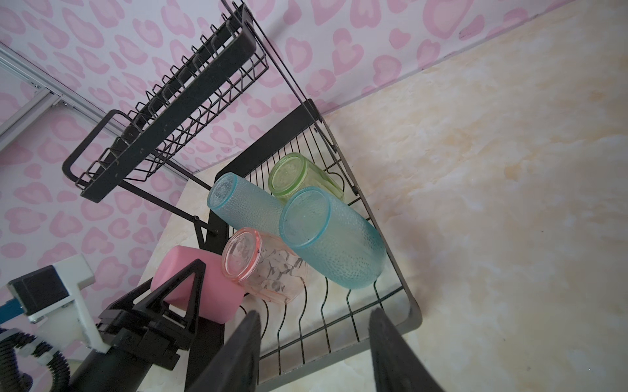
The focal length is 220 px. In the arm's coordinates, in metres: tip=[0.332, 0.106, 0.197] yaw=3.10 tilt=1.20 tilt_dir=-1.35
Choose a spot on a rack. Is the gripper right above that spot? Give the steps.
Rack: at (315, 331)
Spot straight below the gripper: (416, 354)
Error right in the picture ≈ -0.104 m
Error up in the picture ≈ 0.024 m
Picture right, in the arm's axes = (cos(yaw), sin(yaw)) = (cos(3.10), sin(3.10)) = (-0.999, 0.042)
Picture up, in the arm's axes = (-sin(yaw), cos(yaw)) = (-0.042, -0.999)
Move = error right × picture right + error up × picture up = -0.104 × (-0.999, 0.042) + 0.024 × (-0.042, -0.999) = (0.103, -0.028) m
Target = tip + move = (0.332, 0.106) + (0.103, -0.028) = (0.435, 0.078) m
Length of the move = √(0.103² + (-0.028)²) = 0.107 m
Lined up (within 0.02 m)? 0.107 ≥ 0.02, so no
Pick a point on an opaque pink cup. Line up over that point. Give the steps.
Opaque pink cup: at (221, 293)
Spot straight below the gripper: (416, 354)
Error right in the picture ≈ -0.212 m
Error up in the picture ≈ 0.065 m
Picture right, in the arm's axes = (cos(yaw), sin(yaw)) = (cos(3.10), sin(3.10)) = (-0.999, 0.042)
Picture up, in the arm's axes = (-sin(yaw), cos(yaw)) = (-0.042, -0.999)
Move = error right × picture right + error up × picture up = -0.212 × (-0.999, 0.042) + 0.065 × (-0.042, -0.999) = (0.209, -0.074) m
Target = tip + move = (0.332, 0.106) + (0.209, -0.074) = (0.541, 0.032) m
Length of the move = √(0.209² + (-0.074)²) = 0.222 m
Lined up already (within 0.02 m)? 0.222 ≥ 0.02, so no
